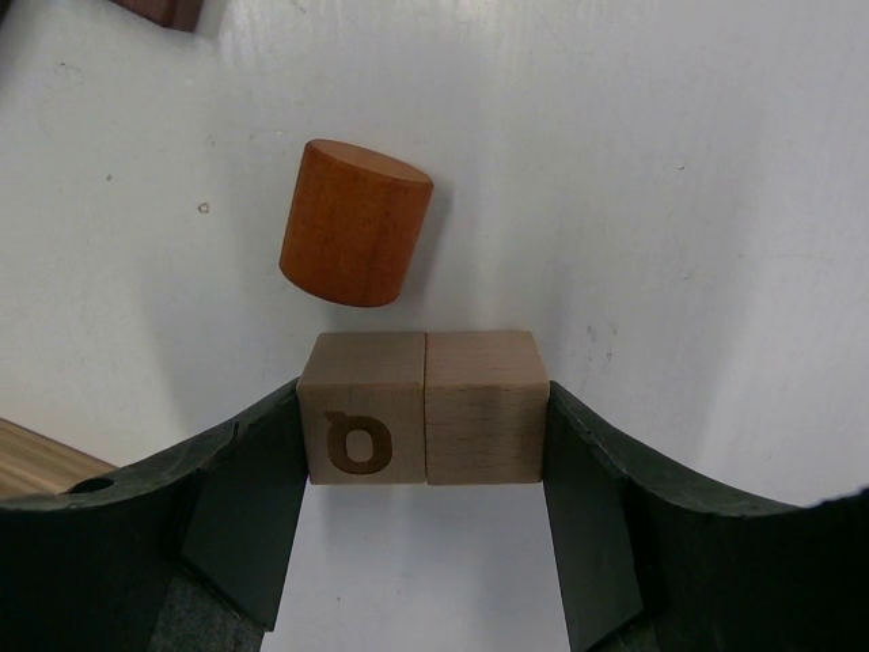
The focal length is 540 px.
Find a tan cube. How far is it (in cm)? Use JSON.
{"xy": [486, 381], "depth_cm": 12.7}
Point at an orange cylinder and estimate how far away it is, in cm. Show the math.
Position in the image: (360, 203)
Opposite edges: (291, 207), (414, 245)
Size in pixels = √((414 - 291)² + (245 - 207)²) = 129 px
True size ≈ 2.7 cm
Distance from the camera = focal length × true size / size in pixels = 540 × 2.7 / 129 = 11.3 cm
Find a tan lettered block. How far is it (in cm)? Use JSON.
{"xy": [360, 383], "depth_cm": 12.5}
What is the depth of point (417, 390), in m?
0.12
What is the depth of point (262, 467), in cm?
10.6
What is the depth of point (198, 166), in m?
0.13
